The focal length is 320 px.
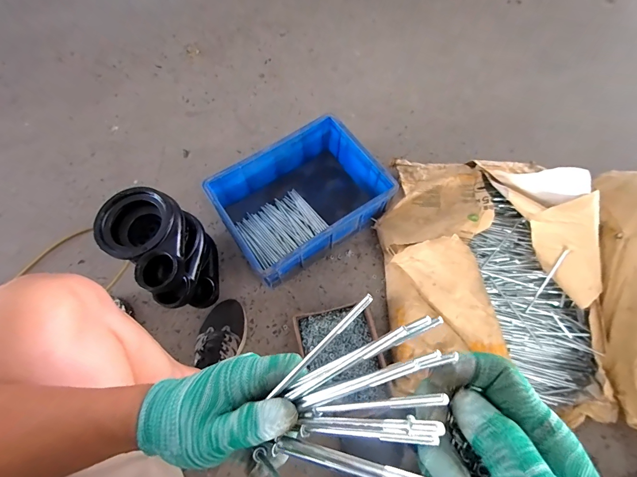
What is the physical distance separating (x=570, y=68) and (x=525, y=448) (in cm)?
136.6

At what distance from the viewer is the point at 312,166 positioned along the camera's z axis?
3.062 feet

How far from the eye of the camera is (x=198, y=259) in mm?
678

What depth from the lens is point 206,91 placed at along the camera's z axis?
1.044 metres

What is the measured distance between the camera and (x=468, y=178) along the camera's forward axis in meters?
0.831

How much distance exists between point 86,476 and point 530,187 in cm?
90.3

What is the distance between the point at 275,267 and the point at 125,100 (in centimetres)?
83.0

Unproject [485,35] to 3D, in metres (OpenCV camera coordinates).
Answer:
(0.585, -0.712, 1.104)

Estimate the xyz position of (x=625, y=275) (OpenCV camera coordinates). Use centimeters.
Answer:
(65.8, 7.9, 67.7)

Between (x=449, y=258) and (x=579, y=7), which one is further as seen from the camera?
(x=579, y=7)

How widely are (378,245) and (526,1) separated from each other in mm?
1174

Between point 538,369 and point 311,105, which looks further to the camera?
point 311,105

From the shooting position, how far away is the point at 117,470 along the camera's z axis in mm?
346

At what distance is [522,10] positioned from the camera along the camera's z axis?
1.158 metres

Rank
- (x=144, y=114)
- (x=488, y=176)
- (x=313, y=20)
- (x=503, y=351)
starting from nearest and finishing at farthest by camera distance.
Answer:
1. (x=503, y=351)
2. (x=488, y=176)
3. (x=144, y=114)
4. (x=313, y=20)

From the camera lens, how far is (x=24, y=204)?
897 mm

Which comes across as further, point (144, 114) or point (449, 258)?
point (144, 114)

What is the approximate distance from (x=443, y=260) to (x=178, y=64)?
3.533ft

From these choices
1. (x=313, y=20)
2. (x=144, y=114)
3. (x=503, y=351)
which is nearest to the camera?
(x=503, y=351)

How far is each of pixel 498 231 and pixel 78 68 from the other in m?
1.347

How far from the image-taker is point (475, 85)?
41.59 inches

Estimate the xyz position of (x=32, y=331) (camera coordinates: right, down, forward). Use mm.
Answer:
(-275, 89, 303)

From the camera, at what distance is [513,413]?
18.6cm
